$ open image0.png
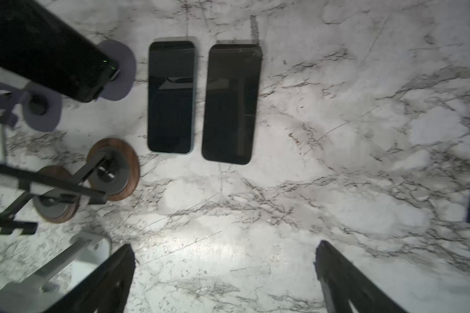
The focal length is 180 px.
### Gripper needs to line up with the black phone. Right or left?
left

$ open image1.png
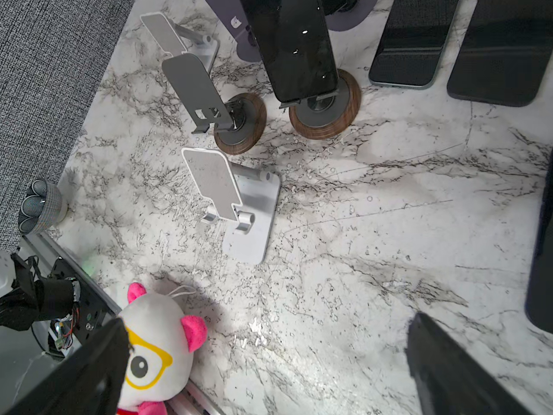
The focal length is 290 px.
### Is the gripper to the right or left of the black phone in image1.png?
left

